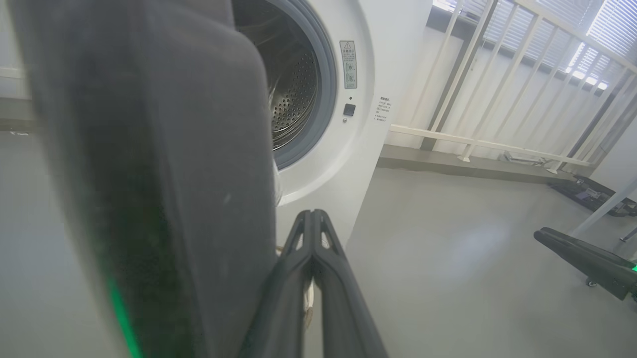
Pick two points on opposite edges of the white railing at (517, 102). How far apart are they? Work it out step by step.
Real size: about 83.2 cm
Endpoints: (493, 148), (562, 20)
Size in the image = sqrt((562 - 493)^2 + (148 - 20)^2) = 145 px
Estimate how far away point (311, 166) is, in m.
0.528
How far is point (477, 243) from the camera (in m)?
0.973
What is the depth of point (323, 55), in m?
0.421
